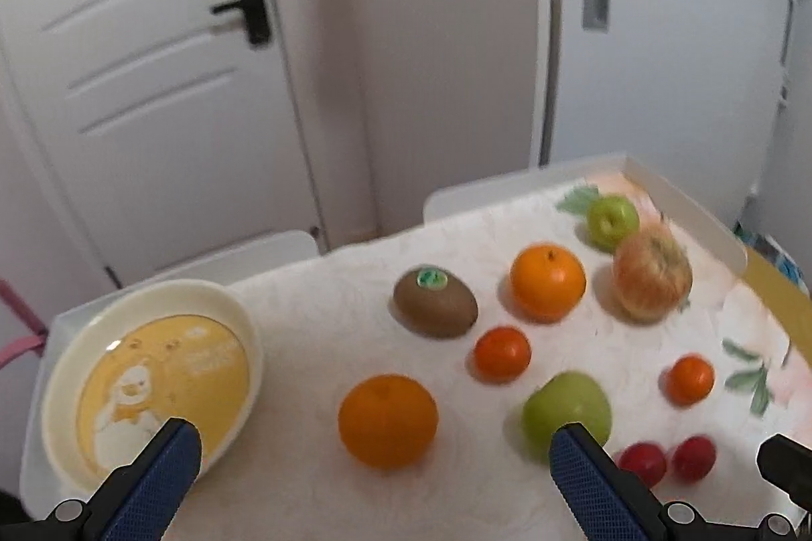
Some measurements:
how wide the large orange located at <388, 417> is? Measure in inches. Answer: Approx. 2.1 in.
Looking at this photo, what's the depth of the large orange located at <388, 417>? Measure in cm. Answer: Approx. 21.4 cm.
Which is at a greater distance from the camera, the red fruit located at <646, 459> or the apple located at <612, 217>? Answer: The apple.
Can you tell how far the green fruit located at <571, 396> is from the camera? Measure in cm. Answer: Approx. 20.2 cm.
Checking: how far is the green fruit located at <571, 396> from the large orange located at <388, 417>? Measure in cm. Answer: Approx. 10.0 cm.
